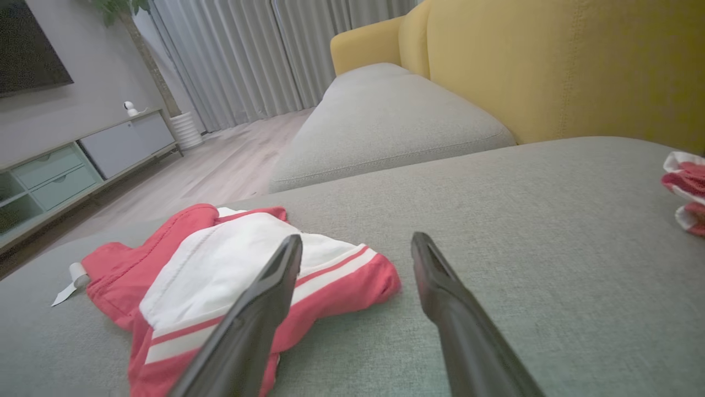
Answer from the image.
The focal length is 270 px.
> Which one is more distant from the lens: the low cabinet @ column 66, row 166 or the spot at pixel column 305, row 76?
The spot at pixel column 305, row 76.
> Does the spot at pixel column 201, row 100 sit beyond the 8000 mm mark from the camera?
No.
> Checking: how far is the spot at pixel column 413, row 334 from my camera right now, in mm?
167 mm.
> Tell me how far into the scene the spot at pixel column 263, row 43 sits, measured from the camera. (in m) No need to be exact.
3.18 m.
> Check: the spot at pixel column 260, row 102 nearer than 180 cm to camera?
No.
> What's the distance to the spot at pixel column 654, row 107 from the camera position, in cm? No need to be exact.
41 cm.
